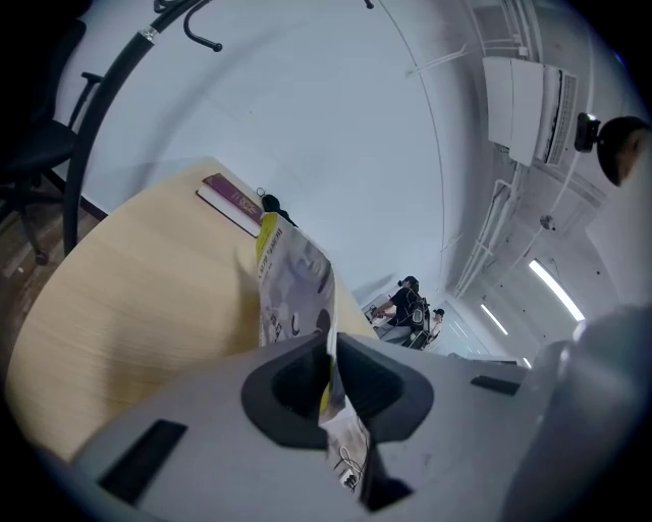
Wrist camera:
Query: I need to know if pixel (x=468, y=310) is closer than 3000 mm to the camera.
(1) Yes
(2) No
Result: 2
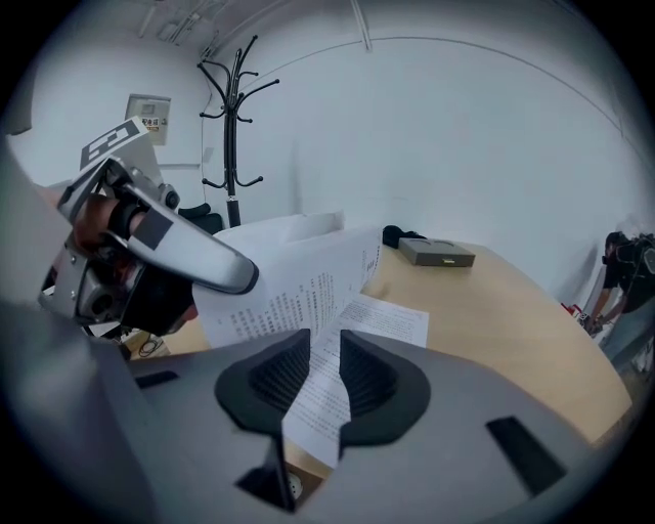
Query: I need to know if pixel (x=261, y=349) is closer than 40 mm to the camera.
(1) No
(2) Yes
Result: 1
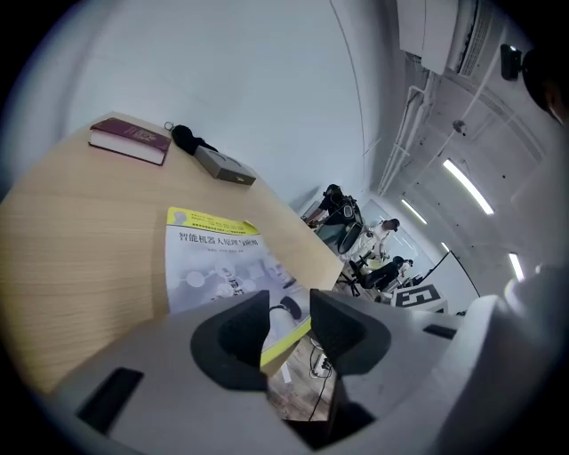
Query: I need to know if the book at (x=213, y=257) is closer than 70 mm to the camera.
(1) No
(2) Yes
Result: 1
